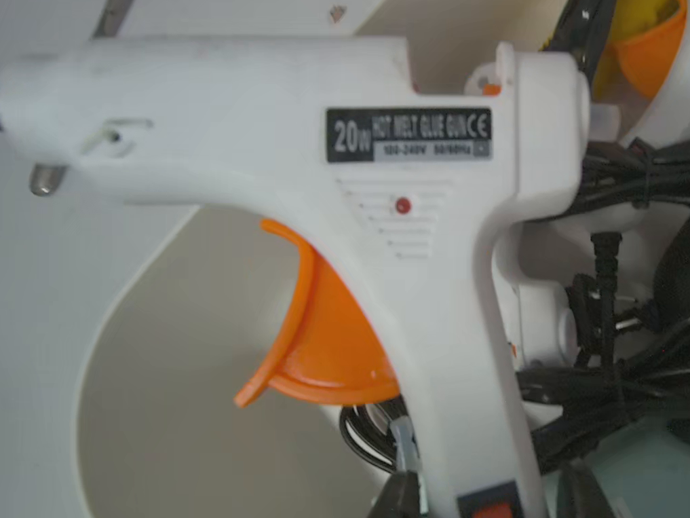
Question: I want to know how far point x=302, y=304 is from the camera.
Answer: 0.107 m

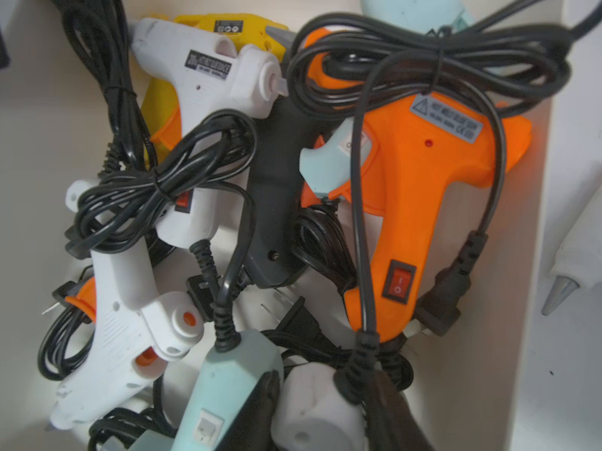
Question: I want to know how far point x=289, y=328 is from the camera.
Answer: 0.162 m

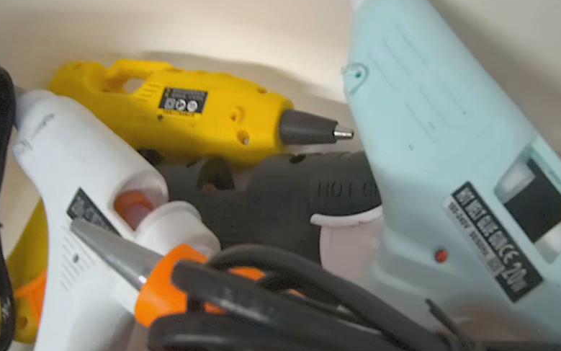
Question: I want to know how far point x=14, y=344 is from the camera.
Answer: 0.177 m

